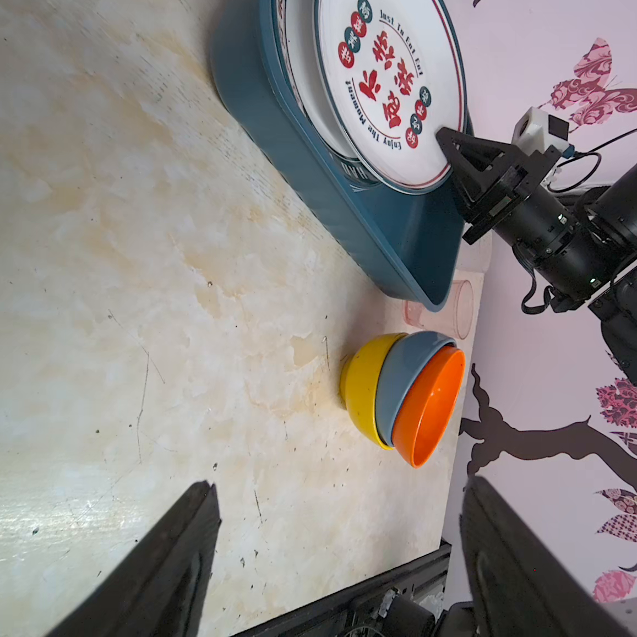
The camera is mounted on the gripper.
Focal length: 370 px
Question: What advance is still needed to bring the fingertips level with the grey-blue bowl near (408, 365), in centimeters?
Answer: 20.4 centimeters

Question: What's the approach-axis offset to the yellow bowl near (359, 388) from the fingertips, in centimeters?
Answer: 21.5 centimeters

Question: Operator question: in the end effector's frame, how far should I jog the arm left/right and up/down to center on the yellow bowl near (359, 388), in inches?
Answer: 1.1 inches to the right, 5.8 inches down

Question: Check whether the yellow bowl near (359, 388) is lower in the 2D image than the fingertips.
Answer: no

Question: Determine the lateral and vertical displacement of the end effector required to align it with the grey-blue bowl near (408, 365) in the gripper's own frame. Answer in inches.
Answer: 2.7 inches to the right, 4.5 inches down

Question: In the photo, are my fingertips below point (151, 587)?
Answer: no

